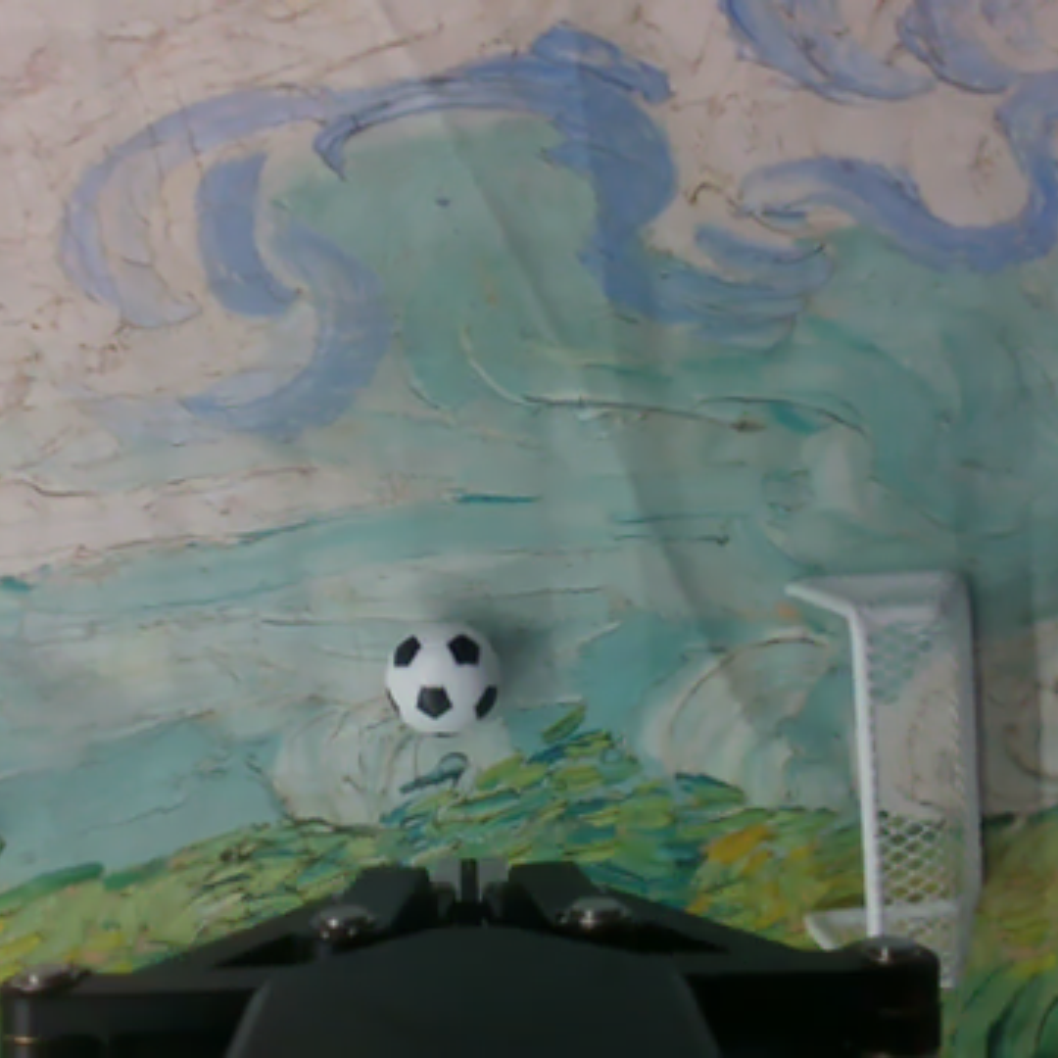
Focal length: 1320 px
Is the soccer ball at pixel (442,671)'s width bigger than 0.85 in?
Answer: Yes.
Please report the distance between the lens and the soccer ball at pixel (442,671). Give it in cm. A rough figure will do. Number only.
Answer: 38
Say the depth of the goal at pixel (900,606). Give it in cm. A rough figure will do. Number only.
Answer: 37
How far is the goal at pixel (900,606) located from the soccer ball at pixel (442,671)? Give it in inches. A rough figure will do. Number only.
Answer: 5
